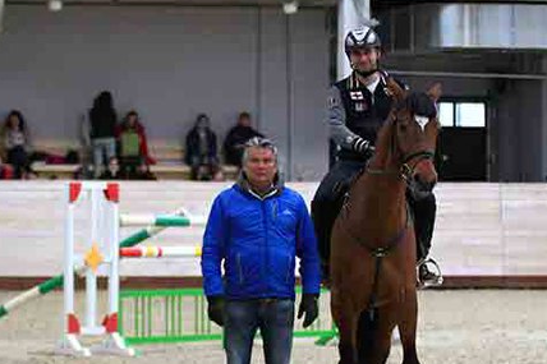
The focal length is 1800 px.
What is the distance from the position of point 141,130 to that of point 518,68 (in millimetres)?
8134

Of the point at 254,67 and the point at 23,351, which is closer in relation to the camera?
the point at 23,351

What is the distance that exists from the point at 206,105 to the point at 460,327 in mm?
13595

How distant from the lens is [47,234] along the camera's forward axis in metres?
26.9

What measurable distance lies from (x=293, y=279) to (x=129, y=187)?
673 inches

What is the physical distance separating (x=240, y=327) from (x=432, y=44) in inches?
780

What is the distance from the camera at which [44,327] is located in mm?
19931

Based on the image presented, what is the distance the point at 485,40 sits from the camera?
95.9ft

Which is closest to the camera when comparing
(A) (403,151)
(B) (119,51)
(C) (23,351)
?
(A) (403,151)

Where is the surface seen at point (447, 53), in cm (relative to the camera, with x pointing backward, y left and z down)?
(-3133, -303, -224)

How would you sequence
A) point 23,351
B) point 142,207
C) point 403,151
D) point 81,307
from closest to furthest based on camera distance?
point 403,151
point 23,351
point 81,307
point 142,207

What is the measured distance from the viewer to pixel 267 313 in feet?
32.8

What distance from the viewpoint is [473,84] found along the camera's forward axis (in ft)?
115

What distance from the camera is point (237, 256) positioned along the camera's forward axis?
9933 millimetres

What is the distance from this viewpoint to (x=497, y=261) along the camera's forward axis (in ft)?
92.3

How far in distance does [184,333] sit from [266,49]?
1480 centimetres

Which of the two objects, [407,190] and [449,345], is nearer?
[407,190]

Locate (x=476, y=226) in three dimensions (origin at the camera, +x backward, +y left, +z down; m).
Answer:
(-28.09, -3.16, 0.70)

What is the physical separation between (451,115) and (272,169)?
82.8ft

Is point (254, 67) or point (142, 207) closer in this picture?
point (142, 207)

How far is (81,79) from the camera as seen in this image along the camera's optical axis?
32.2 m

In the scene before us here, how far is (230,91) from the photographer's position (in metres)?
32.9

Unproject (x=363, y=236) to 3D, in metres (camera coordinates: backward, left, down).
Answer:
(-10.28, -0.51, 0.31)
